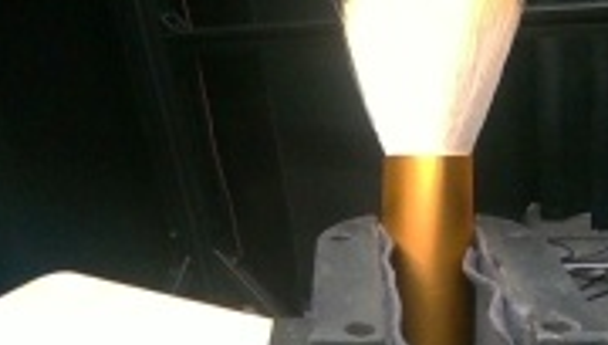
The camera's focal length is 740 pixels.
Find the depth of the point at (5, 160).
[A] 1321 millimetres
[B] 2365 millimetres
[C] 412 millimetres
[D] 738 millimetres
[A] 1321 millimetres
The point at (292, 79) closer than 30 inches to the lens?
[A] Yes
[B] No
[B] No
